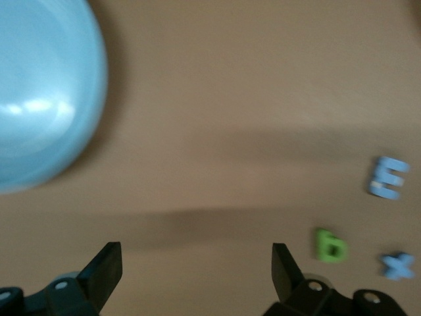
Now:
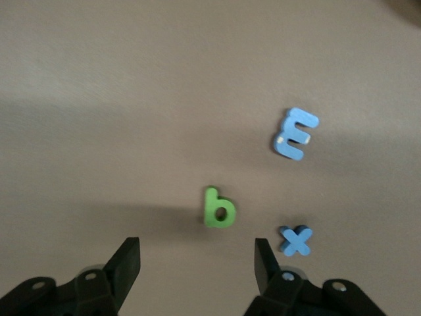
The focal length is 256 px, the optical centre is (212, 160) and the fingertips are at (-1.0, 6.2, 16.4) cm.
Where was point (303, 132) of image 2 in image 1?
[394, 176]
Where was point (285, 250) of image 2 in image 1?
[386, 274]
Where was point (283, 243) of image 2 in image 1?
[384, 268]
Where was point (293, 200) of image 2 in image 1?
[391, 232]
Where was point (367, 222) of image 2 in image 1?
out of view
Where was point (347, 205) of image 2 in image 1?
out of view
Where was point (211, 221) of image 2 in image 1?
[325, 257]
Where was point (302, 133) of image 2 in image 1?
[393, 177]
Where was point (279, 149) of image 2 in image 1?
[375, 191]
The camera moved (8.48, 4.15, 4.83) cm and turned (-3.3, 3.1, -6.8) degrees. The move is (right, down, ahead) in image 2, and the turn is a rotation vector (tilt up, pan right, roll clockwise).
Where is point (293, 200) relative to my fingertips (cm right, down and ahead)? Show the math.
Match in image 1: (391, 232)
Lens distortion: small
Without the rotation = (391, 232) rotated by (3.3, -3.1, 6.8) degrees = (360, 233)
Shift in x = 360 - 293 = 67 px
Pixels from centre = 360 - 212 = 148 px
Depth = (focal length * move right - pixels from centre * move ahead) / shift = (256 * 8.48 - 148 * 4.83) / 67 = (2170.88 - 714.84) / 67 = 1456.04 / 67 = 21.7 cm
Right of the camera = (x - centre x) * depth / focal length = (293 - 212) * 21.7 / 256 = 6.9 cm
Down from the camera = (y - centre y) * depth / focal length = (200 - 160) * 21.7 / 256 = 3.4 cm
Offset = (right, down, depth) - fingertips = (6.9, 3.4, 21.7) - (-1.0, 6.2, 16.4) = (7.9, -2.8, 5.3) cm
Would closing now pinch that exact spot? no
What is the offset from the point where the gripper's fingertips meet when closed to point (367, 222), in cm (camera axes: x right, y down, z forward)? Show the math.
Match in image 1: out of view, so can't triangulate
Depth ≈ 21.8 cm
Right of the camera = (x - centre x) * depth / focal length = (367 - 212) * 21.8 / 256 = 13.2 cm
Down from the camera = (y - centre y) * depth / focal length = (222 - 160) * 21.8 / 256 = 5.3 cm
Offset = (right, down, depth) - fingertips = (13.2, 5.3, 21.8) - (-1.0, 6.2, 16.4) = (14.2, -0.9, 5.4) cm
Would closing now pinch that exact spot? no
